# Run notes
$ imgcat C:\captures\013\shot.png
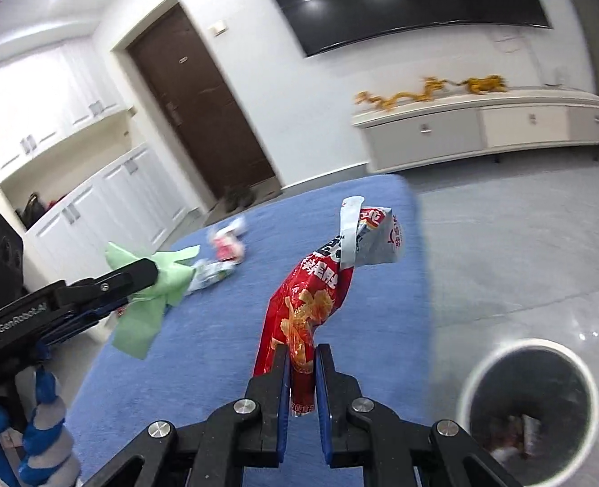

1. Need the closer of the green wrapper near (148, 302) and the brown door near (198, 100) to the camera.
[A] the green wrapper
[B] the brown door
[A] the green wrapper
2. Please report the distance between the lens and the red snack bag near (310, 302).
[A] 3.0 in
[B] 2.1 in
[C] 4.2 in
[C] 4.2 in
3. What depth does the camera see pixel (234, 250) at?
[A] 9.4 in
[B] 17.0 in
[B] 17.0 in
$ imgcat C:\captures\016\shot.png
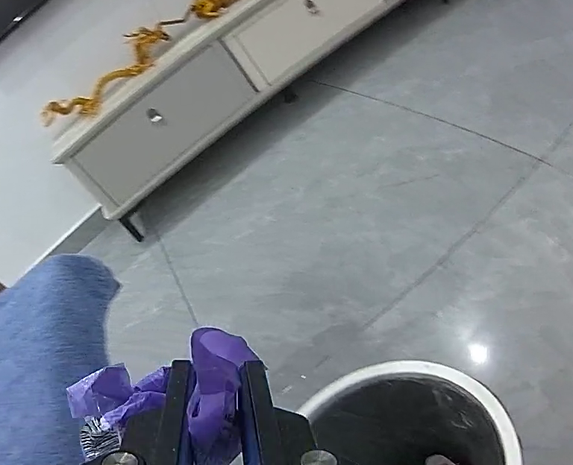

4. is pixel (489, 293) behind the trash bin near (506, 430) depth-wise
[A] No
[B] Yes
[B] Yes
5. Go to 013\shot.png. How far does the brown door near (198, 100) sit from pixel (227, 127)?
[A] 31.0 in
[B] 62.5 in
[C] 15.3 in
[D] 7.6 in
[C] 15.3 in
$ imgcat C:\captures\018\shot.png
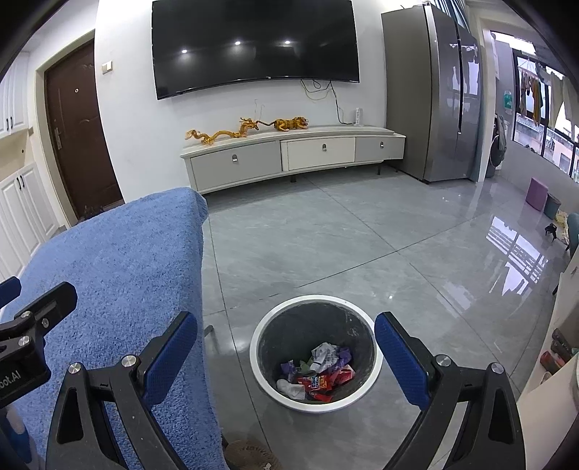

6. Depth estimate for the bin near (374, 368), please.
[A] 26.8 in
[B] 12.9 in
[B] 12.9 in
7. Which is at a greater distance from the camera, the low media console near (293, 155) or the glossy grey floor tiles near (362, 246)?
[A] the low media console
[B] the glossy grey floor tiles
[A] the low media console
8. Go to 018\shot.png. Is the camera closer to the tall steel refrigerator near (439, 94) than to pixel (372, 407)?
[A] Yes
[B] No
[B] No
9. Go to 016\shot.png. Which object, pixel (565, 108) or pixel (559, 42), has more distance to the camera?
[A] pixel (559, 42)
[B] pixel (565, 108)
[A] pixel (559, 42)
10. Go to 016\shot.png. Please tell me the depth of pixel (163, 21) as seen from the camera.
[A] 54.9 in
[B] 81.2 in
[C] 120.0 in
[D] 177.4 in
[A] 54.9 in
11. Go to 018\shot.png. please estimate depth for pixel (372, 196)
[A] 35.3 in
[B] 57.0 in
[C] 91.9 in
[B] 57.0 in
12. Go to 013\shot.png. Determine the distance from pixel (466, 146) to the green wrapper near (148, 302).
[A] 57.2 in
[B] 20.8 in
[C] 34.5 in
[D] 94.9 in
[A] 57.2 in
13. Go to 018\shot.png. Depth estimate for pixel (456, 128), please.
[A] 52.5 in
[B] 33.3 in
[A] 52.5 in
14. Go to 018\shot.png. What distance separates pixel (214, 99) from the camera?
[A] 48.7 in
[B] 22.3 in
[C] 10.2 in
[A] 48.7 in
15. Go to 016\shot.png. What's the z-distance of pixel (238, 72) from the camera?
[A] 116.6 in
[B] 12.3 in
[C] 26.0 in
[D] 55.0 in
[D] 55.0 in
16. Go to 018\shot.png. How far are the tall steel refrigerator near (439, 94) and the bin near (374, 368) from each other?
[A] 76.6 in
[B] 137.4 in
[A] 76.6 in
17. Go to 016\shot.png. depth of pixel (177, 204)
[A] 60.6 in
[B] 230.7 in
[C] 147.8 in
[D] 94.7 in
[A] 60.6 in
